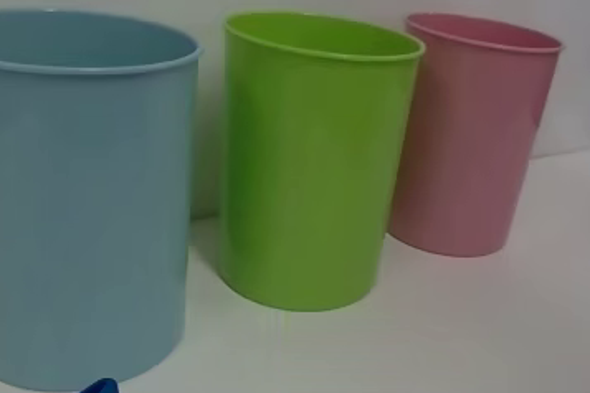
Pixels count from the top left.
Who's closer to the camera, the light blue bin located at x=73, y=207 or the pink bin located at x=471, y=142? The light blue bin is the nearer one.
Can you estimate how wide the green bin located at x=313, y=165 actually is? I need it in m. That'd be about 0.136 m.
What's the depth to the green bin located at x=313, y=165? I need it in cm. Maybe 46.9 cm.
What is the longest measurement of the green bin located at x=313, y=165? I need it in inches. Roughly 10.3 in at its longest.
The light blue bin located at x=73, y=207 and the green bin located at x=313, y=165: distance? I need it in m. 0.167 m or so.
